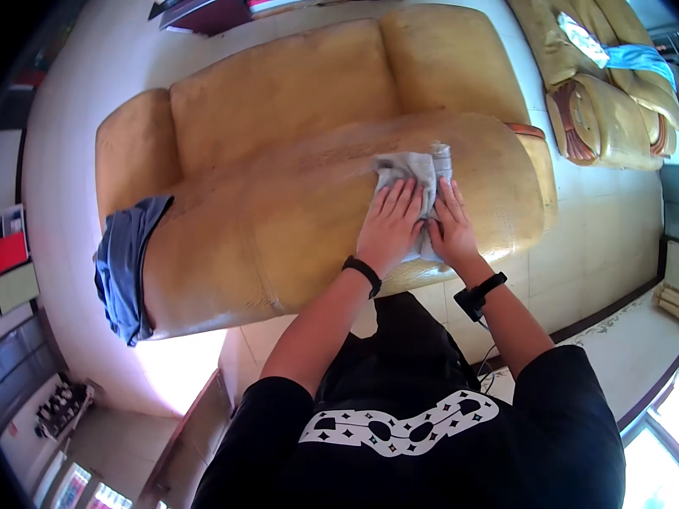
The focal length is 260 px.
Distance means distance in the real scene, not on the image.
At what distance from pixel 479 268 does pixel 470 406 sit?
27.9 centimetres

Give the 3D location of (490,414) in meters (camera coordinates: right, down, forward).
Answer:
(0.159, 0.171, 0.208)

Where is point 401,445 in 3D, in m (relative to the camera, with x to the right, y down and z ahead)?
(0.065, 0.214, 0.232)

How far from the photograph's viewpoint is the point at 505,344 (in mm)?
349

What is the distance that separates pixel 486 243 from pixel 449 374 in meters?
0.288

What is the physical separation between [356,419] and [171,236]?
55.3cm

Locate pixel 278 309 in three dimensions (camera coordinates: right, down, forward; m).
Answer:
(-0.136, 0.119, 0.559)

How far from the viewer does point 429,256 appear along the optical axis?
0.479m

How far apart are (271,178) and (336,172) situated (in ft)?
0.501

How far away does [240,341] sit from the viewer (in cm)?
153.7

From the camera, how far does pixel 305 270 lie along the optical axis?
1.687 ft

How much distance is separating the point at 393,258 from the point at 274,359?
256 millimetres

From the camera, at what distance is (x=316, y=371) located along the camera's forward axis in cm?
33.0

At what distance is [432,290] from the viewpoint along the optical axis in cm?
129.2

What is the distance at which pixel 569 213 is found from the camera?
4.281 ft

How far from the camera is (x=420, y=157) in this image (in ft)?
1.477

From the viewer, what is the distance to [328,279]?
0.524 meters
